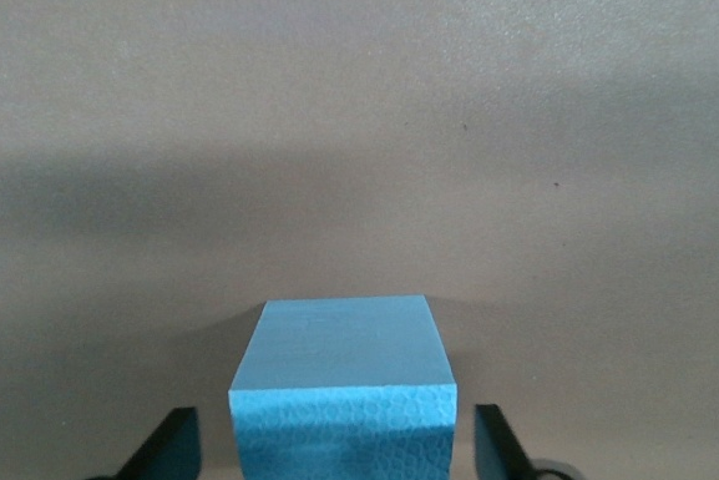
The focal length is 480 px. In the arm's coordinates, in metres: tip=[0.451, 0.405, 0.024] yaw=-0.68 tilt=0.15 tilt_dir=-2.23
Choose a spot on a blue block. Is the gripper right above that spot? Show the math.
Blue block: pixel (345, 395)
Where the gripper would land: (337, 416)
Error right in the image: about 0.005 m
Error up in the image: about 0.031 m
Image right, in the arm's axes = (cos(yaw), sin(yaw)) = (cos(-0.68), sin(-0.68)) = (0.778, -0.629)
Image up, in the arm's axes = (-sin(yaw), cos(yaw)) = (0.629, 0.778)
Move = error right * image right + error up * image up = 0.005 * (0.778, -0.629) + 0.031 * (0.629, 0.778) = (0.023, 0.021) m
Target = tip + move = (0.451, 0.405) + (0.023, 0.021) = (0.474, 0.426) m
Distance to move = sqrt(0.023^2 + 0.021^2) = 0.031 m
Lined up (within 0.02 m)? 0.031 >= 0.02, so no
